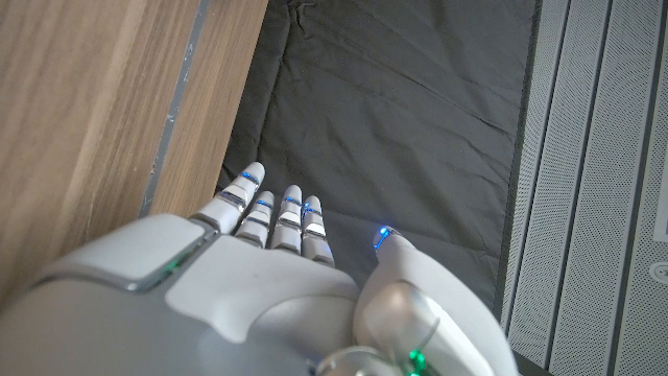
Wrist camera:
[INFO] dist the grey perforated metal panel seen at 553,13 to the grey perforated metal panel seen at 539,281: 1368 millimeters
